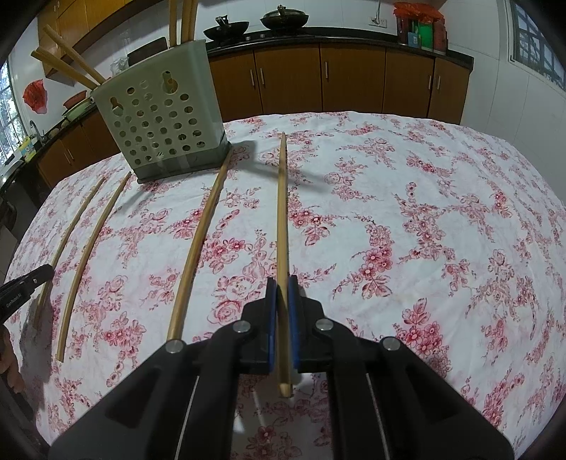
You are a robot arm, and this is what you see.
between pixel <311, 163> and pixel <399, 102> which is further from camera It would be pixel <399, 102>.
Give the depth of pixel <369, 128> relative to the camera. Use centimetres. Roughly 26.9 cm.
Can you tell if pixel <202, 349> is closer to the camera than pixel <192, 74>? Yes.
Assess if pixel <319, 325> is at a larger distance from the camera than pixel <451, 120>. No.
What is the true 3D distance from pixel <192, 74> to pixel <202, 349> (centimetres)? Close to 20.8 cm.
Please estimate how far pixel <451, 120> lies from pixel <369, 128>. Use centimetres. approx 162.4 cm
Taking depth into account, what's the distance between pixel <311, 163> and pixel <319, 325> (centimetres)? Straight line: 17.8 cm.
